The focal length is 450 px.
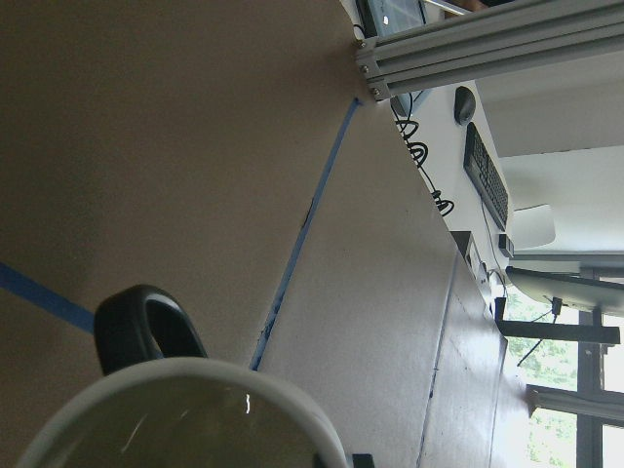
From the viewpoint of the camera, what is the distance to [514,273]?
3.069ft

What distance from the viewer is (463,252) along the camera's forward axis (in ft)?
3.103

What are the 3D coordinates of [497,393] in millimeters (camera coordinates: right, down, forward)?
(412, 350, 1003)

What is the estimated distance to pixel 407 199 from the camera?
0.616 meters

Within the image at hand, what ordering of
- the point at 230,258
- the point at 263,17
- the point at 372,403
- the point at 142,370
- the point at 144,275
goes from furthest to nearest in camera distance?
the point at 372,403 → the point at 263,17 → the point at 230,258 → the point at 144,275 → the point at 142,370

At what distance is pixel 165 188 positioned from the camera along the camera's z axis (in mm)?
297

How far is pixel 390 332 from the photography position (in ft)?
1.856

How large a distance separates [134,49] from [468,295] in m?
0.723

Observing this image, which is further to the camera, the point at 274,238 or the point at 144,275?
the point at 274,238

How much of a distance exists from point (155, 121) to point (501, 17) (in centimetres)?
33.0

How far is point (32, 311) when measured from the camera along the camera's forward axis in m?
0.231

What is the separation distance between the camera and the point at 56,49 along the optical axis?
0.241m

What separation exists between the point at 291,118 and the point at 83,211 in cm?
21.1

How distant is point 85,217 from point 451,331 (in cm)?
64.3

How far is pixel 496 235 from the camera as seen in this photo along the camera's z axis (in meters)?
1.445

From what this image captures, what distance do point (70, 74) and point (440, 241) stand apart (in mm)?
585

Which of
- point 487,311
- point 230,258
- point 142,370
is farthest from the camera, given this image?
point 487,311

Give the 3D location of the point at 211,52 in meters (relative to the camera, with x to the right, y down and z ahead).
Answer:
(-0.074, -0.135, 0.332)

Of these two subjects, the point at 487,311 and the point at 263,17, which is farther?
the point at 487,311

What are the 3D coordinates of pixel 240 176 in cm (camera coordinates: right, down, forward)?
(-5.6, -4.6, 35.4)

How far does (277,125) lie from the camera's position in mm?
393

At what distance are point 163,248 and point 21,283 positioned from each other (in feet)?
0.281

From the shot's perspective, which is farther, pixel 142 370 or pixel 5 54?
pixel 5 54
